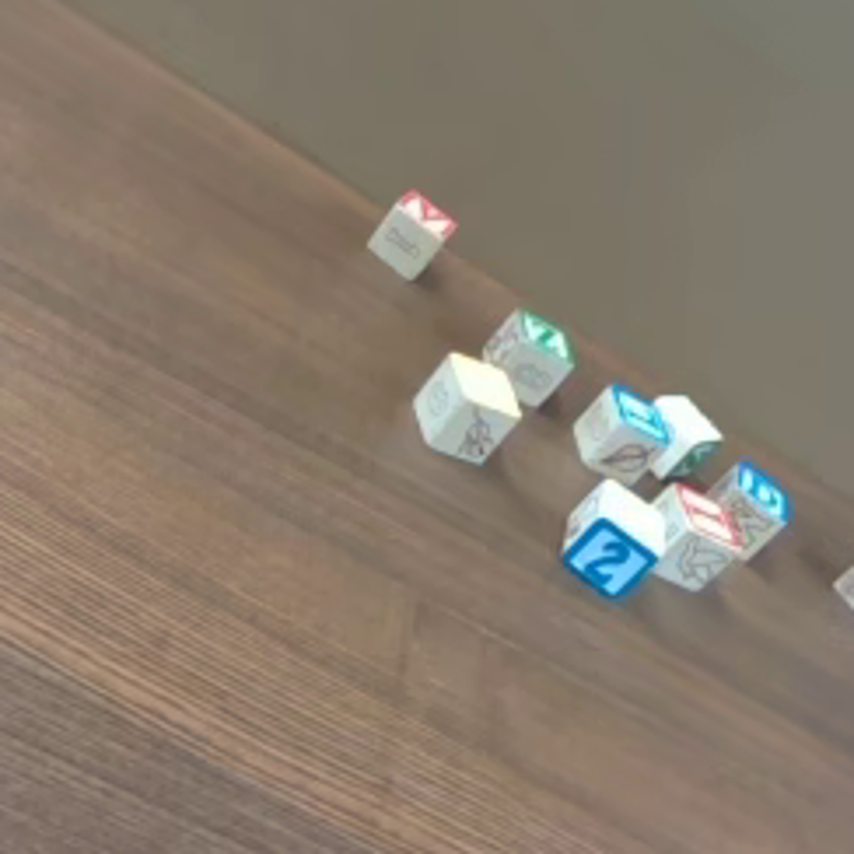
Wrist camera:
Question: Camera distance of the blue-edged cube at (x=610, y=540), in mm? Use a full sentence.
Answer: The blue-edged cube at (x=610, y=540) lies at roughly 451 millimeters from the camera.

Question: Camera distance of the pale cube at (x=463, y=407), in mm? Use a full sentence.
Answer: The pale cube at (x=463, y=407) lies at roughly 464 millimeters from the camera.

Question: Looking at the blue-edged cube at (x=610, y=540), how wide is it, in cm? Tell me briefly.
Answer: Measured across, the blue-edged cube at (x=610, y=540) comes to 3.7 centimeters.

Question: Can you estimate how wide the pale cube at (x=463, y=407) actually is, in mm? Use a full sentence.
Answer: From the image, the width of the pale cube at (x=463, y=407) is estimated at 39 millimeters.

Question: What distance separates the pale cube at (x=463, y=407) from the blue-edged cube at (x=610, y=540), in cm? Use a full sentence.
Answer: The straight-line distance between the pale cube at (x=463, y=407) and the blue-edged cube at (x=610, y=540) is 7.8 centimeters.

